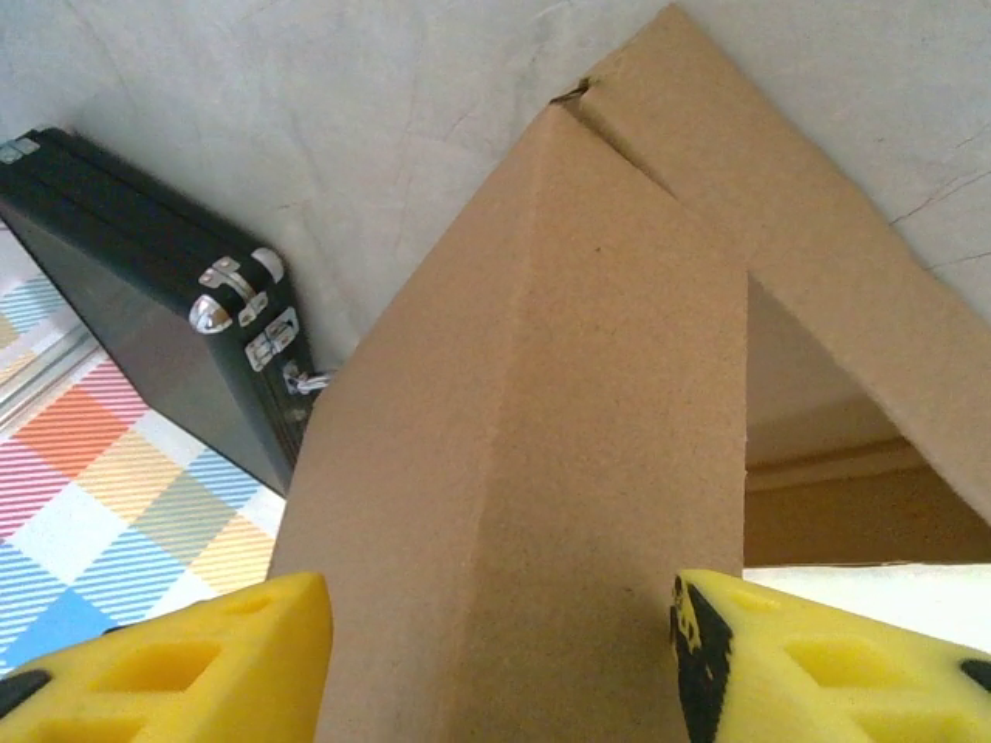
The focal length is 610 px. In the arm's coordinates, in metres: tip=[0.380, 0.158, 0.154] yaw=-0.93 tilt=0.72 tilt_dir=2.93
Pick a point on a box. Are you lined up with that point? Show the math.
Box: pixel (666, 308)
Where the gripper would land if lowered straight down: (501, 597)
Error right in the picture ≈ -0.002 m
Error up in the picture ≈ 0.004 m
Picture right, in the arm's axes = (cos(yaw), sin(yaw)) = (cos(-0.93), sin(-0.93)) = (0.598, -0.802)
Picture up, in the arm's axes = (-sin(yaw), cos(yaw)) = (0.802, 0.598)
Move = error right * picture right + error up * picture up = -0.002 * (0.598, -0.802) + 0.004 * (0.802, 0.598) = (0.002, 0.004) m
New position = tip + move = (0.380, 0.158) + (0.002, 0.004) = (0.382, 0.162) m
Distance to move = sqrt(0.002^2 + 0.004^2) = 0.004 m
Lined up (within 0.02 m)? 0.004 < 0.02, so yes
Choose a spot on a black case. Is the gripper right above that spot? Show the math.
Black case: pixel (188, 301)
Where the gripper would land if lowered straight down: (501, 597)
Error right in the picture ≈ -0.253 m
Error up in the picture ≈ -0.137 m (as if seen from straight overhead; perspective puts the point's pixel above the landing spot)
Picture right, in the arm's axes = (cos(yaw), sin(yaw)) = (cos(-0.93), sin(-0.93)) = (0.598, -0.802)
Picture up, in the arm's axes = (-sin(yaw), cos(yaw)) = (0.802, 0.598)
Move = error right * picture right + error up * picture up = -0.253 * (0.598, -0.802) + (-0.137) * (0.802, 0.598) = (-0.261, 0.121) m
New position = tip + move = (0.380, 0.158) + (-0.261, 0.121) = (0.119, 0.279) m
Distance to move = sqrt((-0.261)^2 + 0.121^2) = 0.288 m
Lined up (within 0.02 m)? 0.288 >= 0.02, so no
